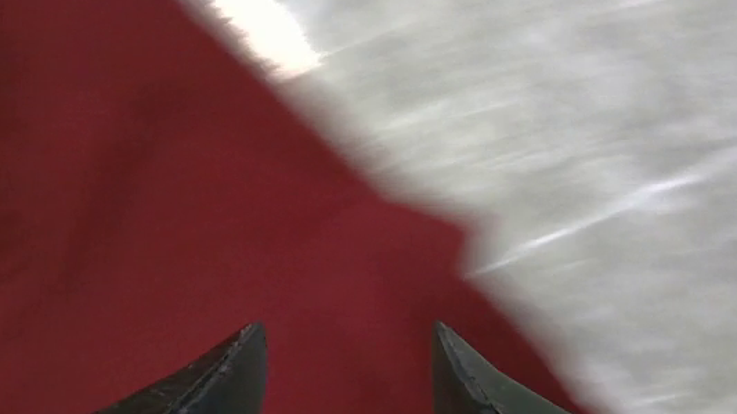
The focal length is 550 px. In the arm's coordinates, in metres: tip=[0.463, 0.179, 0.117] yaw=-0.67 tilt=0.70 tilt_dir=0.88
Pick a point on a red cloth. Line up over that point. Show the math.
Red cloth: pixel (122, 202)
Spot straight below the gripper: (351, 278)
Error right in the picture ≈ -0.089 m
Error up in the picture ≈ 0.032 m
Picture right, in the arm's axes = (cos(yaw), sin(yaw)) = (cos(-0.67), sin(-0.67)) = (0.784, -0.621)
Picture up, in the arm's axes = (-sin(yaw), cos(yaw)) = (0.621, 0.784)
Move = error right · picture right + error up · picture up = -0.089 · (0.784, -0.621) + 0.032 · (0.621, 0.784) = (-0.050, 0.080) m
Goal = tip + move = (0.463, 0.179) + (-0.050, 0.080) = (0.413, 0.259) m
Length of the move = √((-0.050)² + 0.080²) = 0.094 m
Already lined up (within 0.02 m)? 0.094 ≥ 0.02, so no
